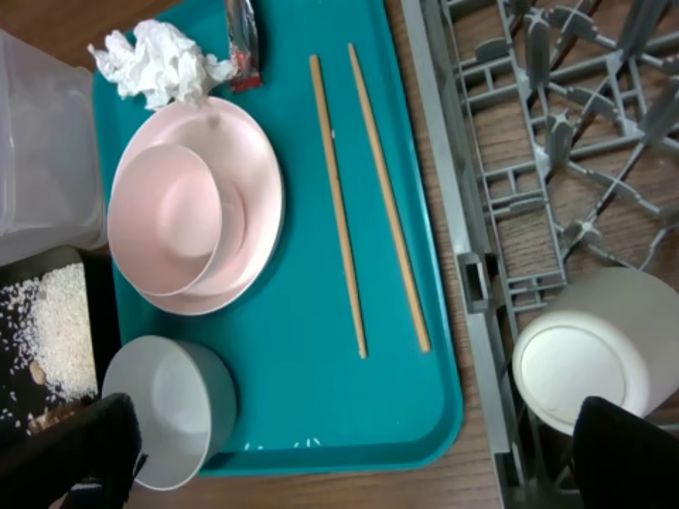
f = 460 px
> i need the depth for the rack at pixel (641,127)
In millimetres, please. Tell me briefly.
257 mm, roughly.
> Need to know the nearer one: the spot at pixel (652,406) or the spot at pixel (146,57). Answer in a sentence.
The closer one is the spot at pixel (652,406).
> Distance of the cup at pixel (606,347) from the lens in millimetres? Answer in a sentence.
The depth is 185 mm.
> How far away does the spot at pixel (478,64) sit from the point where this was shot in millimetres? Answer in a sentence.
I'd say 306 mm.
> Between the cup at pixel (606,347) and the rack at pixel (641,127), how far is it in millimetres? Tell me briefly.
Straight line: 147 mm.
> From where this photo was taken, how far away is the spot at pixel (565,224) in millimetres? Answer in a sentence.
It's about 290 mm away.
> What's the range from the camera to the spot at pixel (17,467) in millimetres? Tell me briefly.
About 65 mm.
